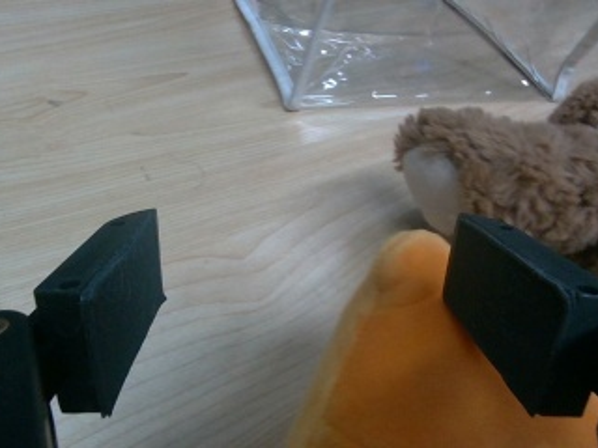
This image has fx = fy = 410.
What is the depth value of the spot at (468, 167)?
The camera is separated from the spot at (468, 167) by 181 millimeters.
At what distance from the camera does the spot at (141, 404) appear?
Relative to the camera, the spot at (141, 404) sits at a depth of 160 millimeters.
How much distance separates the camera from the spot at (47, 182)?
The spot at (47, 182) appears at a camera distance of 215 millimeters.
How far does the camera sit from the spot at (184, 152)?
The camera sees the spot at (184, 152) at a depth of 248 millimeters.
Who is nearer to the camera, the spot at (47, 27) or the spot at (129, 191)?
Of the spot at (47, 27) and the spot at (129, 191), nearest the camera position is the spot at (129, 191).
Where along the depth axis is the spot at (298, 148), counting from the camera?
Seen from the camera, the spot at (298, 148) lies at a depth of 270 millimeters.
